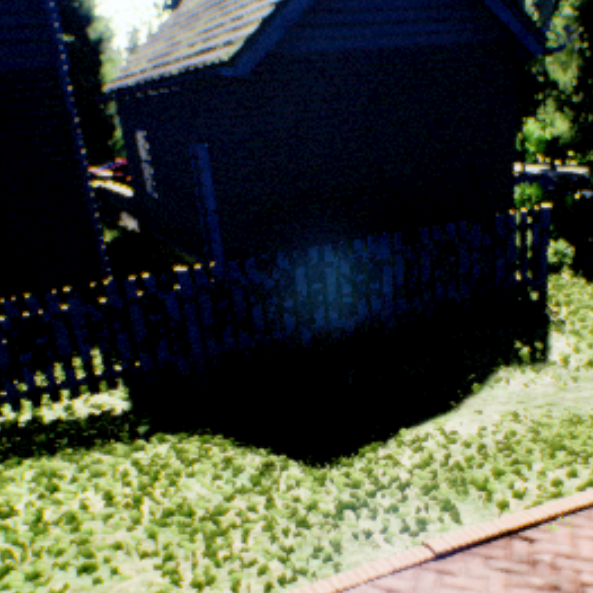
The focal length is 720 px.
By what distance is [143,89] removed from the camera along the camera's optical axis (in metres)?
15.3

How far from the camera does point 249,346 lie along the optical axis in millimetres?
9028

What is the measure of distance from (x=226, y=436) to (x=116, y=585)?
8.89ft

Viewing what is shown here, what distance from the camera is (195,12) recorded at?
58.0ft

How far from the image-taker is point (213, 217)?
47.8 feet

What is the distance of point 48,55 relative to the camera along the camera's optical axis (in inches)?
412

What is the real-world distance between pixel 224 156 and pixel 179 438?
6.39m

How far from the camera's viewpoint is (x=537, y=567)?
16.6 ft

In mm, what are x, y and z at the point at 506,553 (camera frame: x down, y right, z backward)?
(1993, 1626, -5250)

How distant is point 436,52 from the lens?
12.6 meters

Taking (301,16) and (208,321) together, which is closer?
(208,321)

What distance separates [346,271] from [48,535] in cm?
498

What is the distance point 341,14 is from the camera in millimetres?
11890

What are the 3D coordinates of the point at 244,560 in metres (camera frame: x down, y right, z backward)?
(2.06, -0.40, -5.41)

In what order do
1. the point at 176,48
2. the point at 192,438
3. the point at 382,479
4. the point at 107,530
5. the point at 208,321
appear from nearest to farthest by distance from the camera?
the point at 107,530 → the point at 382,479 → the point at 192,438 → the point at 208,321 → the point at 176,48

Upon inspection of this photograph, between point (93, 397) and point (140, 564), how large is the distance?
12.2 ft

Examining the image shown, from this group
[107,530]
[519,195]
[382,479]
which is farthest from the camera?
[519,195]

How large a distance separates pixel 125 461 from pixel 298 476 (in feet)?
5.68

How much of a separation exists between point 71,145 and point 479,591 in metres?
8.46

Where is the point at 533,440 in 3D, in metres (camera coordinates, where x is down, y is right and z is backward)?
(1.56, 2.54, -7.41)

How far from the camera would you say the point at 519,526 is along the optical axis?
5.52 m

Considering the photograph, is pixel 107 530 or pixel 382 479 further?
pixel 382 479
